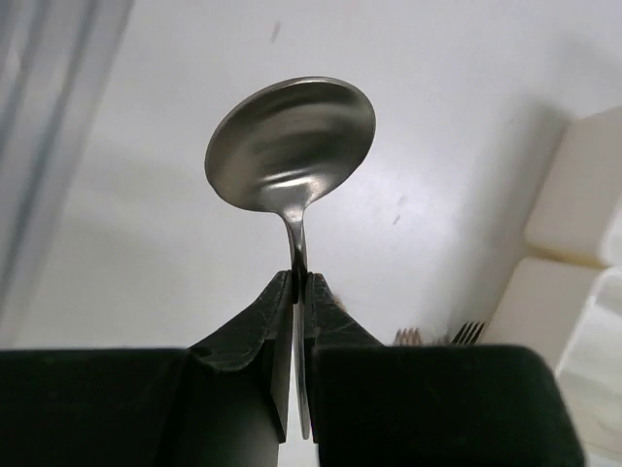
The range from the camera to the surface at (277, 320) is 0.095 m.
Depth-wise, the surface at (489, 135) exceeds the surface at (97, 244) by 0.060 m.
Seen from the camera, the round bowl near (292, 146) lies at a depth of 0.142 m.
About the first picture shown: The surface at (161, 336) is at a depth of 0.294 m.
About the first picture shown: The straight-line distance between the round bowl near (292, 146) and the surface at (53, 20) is 0.235 m.
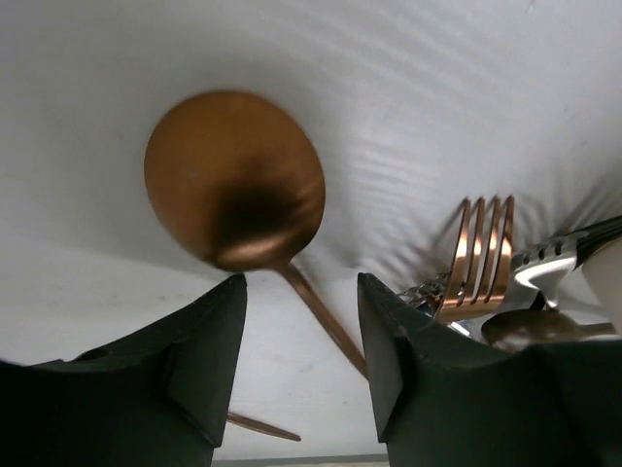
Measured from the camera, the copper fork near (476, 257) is 0.145 m away.
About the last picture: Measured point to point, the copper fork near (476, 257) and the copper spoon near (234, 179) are 0.097 m apart.
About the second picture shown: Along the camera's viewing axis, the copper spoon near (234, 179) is 0.101 m out.
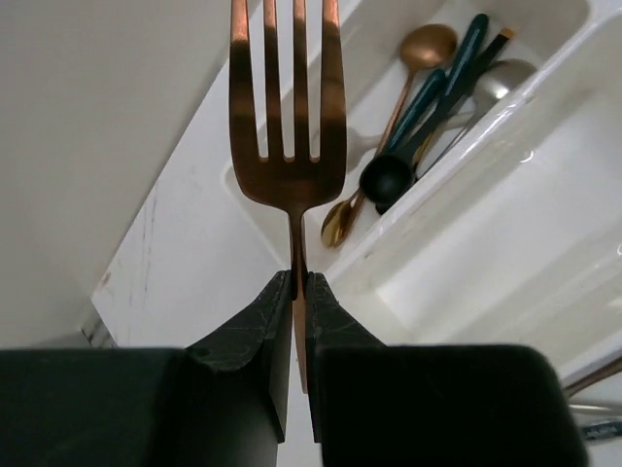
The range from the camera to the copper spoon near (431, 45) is 0.327 m.
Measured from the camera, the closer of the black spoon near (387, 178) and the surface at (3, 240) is the black spoon near (387, 178).
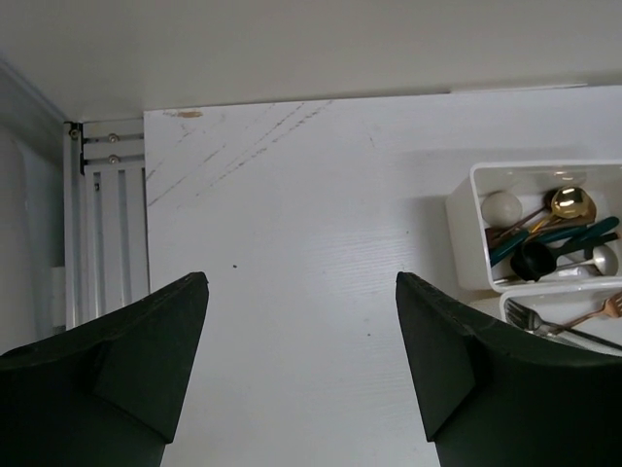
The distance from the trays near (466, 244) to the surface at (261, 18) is 0.326 m.
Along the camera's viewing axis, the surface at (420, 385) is 0.117 m out.
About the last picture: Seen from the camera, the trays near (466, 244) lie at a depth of 0.440 m.
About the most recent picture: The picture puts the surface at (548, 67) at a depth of 0.520 m.
